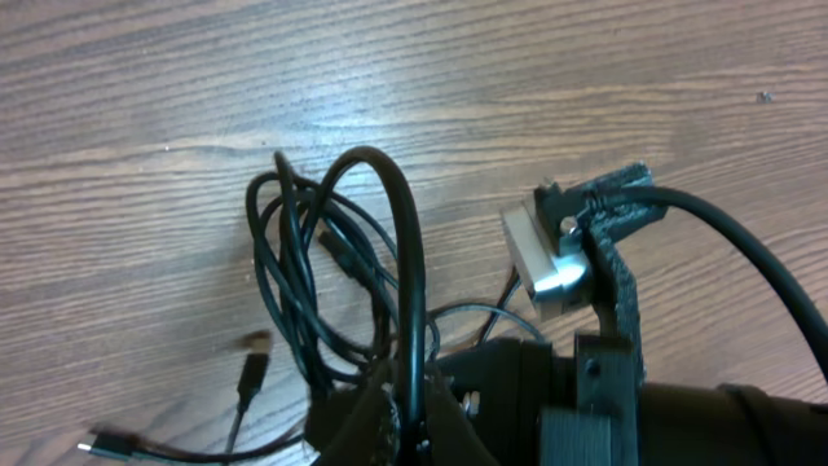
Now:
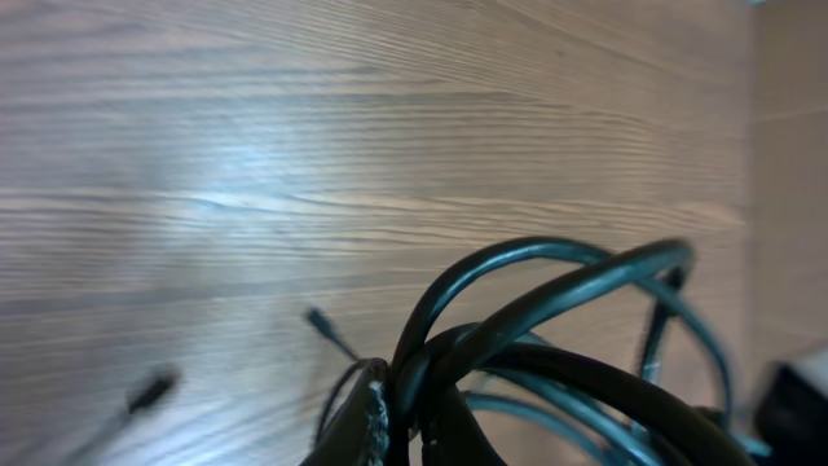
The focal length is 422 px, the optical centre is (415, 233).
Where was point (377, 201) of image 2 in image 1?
[424, 115]
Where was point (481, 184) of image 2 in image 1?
[564, 71]
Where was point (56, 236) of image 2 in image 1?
[65, 210]
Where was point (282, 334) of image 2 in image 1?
[335, 292]
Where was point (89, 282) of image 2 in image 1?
[110, 257]
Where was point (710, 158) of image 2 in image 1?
out of view
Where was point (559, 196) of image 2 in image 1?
[680, 70]
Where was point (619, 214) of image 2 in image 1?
[777, 81]
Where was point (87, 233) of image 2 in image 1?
[95, 203]
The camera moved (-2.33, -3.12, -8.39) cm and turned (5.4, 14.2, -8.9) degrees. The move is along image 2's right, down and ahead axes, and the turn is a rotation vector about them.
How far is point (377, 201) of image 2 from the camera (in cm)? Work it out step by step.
Same point in image 1: (424, 115)
Lens distortion: small
Without the rotation = (424, 115) rotated by (-5.4, -14.2, 8.9) degrees = (334, 150)
Shift in y = 150 - 201 = -51 px
Pixels from centre = 150 - 233 = -83 px
Depth = (focal length · move down - pixels from centre · move ahead) / shift = (422 · (-3.12) - (-83) · (-8.39)) / (-51) = (-1316.64 - 696.37) / (-51) = -2013.01 / (-51) = 39.5 cm
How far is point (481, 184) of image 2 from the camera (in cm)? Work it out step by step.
Same point in image 1: (564, 71)
Lens distortion: small
Without the rotation = (564, 71) rotated by (-5.4, -14.2, 8.9) degrees = (470, 138)
Shift in y = 138 - 184 = -46 px
Pixels from centre = 138 - 233 = -95 px
Depth = (focal length · move down - pixels from centre · move ahead) / shift = (422 · (-3.12) - (-95) · (-8.39)) / (-46) = (-1316.64 - 797.05) / (-46) = -2113.69 / (-46) = 45.9 cm
